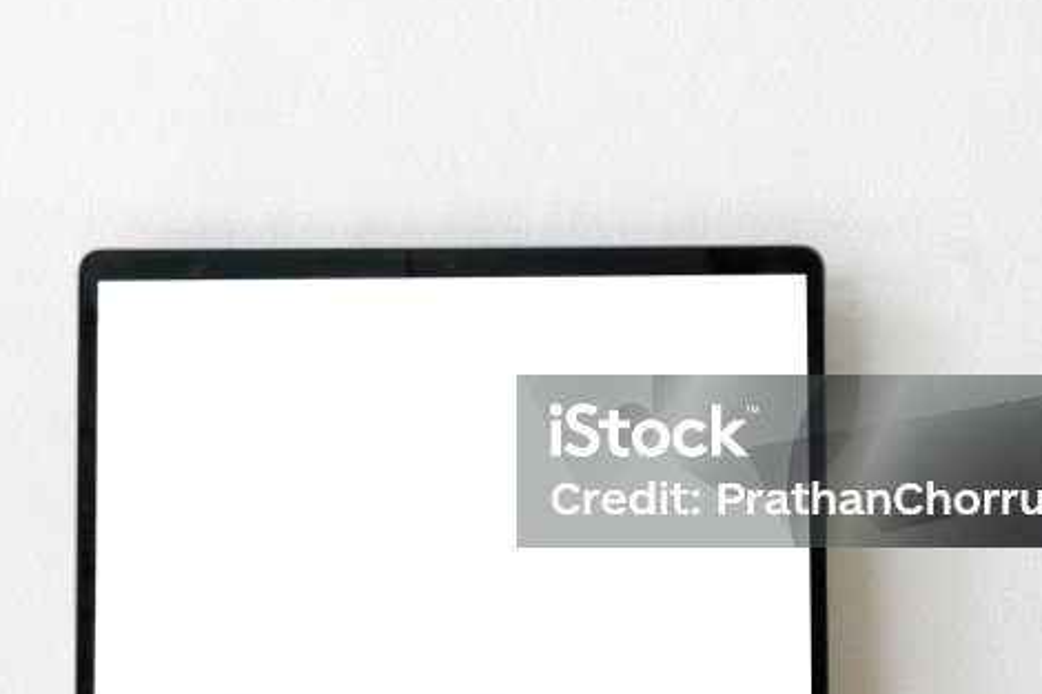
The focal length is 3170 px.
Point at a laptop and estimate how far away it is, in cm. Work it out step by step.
Position in the image: (409, 568)
Edge pixels: (83, 513), (819, 644)
Apparent size = sqrt((819 - 83)^2 + (644 - 513)^2) = 748 px
Physical size ≈ 29.3 cm
Depth = focal length * physical size / apparent size = 3170 * 29.3 / 748 = 124.2 cm
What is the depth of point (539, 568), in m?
1.24
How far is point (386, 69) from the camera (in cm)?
128.4
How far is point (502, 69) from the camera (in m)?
1.28
